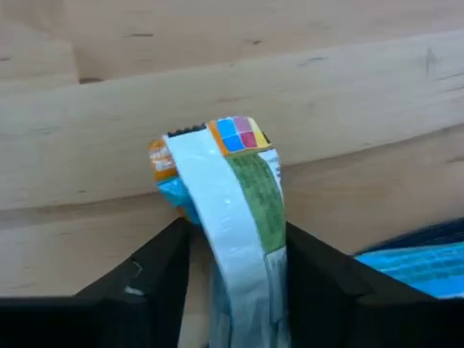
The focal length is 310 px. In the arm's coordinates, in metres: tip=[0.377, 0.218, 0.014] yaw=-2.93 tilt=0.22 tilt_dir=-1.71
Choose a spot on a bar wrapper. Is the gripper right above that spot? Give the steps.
Bar wrapper: pixel (234, 209)
Going straight down, the gripper lands at: (230, 231)
Offset right in the picture ≈ -0.003 m
Offset up in the picture ≈ 0.014 m
Picture right, in the arm's axes = (cos(yaw), sin(yaw)) = (cos(-2.93), sin(-2.93)) = (-0.978, -0.210)
Picture up, in the arm's axes = (-sin(yaw), cos(yaw)) = (0.210, -0.978)
Move = offset right * picture right + offset up * picture up = -0.003 * (-0.978, -0.210) + 0.014 * (0.210, -0.978) = (0.006, -0.013) m
Goal = tip + move = (0.377, 0.218) + (0.006, -0.013) = (0.383, 0.205) m
Distance to move = sqrt(0.006^2 + (-0.013)^2) = 0.014 m
Lined up (within 0.02 m)? 0.014 < 0.02, so yes
